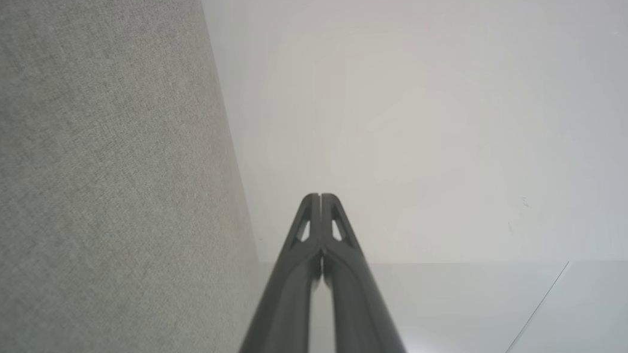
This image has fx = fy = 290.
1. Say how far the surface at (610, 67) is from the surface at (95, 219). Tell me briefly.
A string stretched from the surface at (610, 67) to the surface at (95, 219) would measure 28.7in.
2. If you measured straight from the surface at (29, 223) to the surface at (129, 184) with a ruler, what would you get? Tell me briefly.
The distance separating the surface at (29, 223) and the surface at (129, 184) is roughly 2.6in.
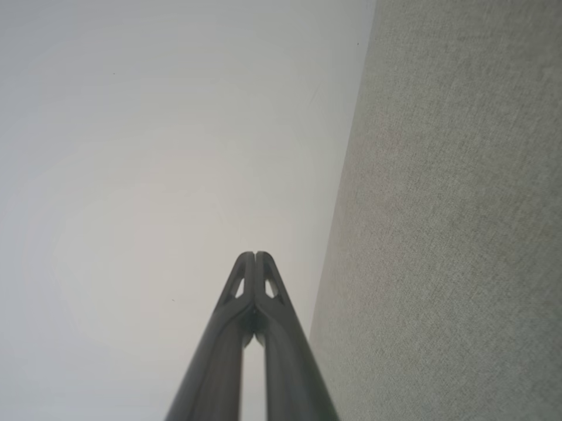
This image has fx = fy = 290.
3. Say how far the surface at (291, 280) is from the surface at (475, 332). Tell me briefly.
A string stretched from the surface at (291, 280) to the surface at (475, 332) would measure 21.1in.
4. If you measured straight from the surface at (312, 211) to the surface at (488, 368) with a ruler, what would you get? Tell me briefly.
The distance separating the surface at (312, 211) and the surface at (488, 368) is roughly 19.6in.
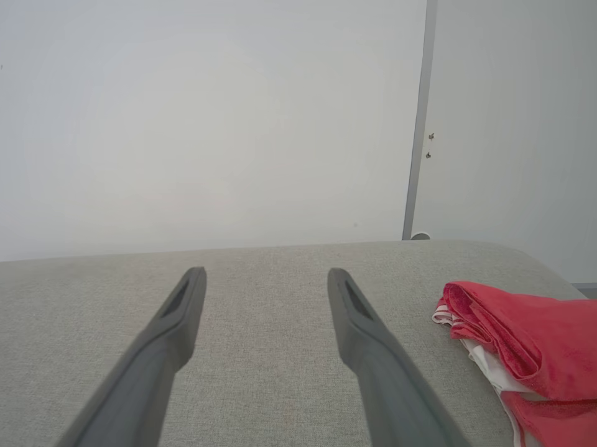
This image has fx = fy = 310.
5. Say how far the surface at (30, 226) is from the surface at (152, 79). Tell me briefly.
A string stretched from the surface at (30, 226) to the surface at (152, 79) would measure 18.5in.
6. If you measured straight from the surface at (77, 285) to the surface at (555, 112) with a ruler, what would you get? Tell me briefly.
The distance separating the surface at (77, 285) and the surface at (555, 112) is roughly 34.2in.
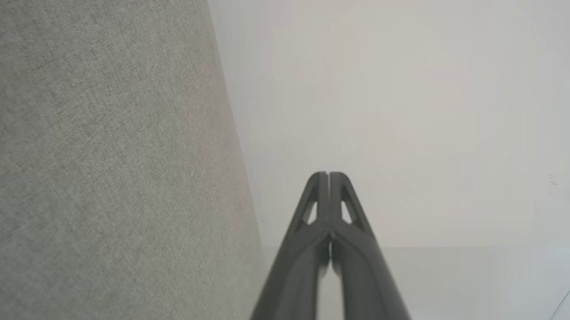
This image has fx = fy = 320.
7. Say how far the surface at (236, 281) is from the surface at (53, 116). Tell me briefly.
A string stretched from the surface at (236, 281) to the surface at (53, 116) would measure 12.2in.
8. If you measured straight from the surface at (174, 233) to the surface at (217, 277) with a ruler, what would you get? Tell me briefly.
The distance separating the surface at (174, 233) and the surface at (217, 277) is roughly 4.3in.
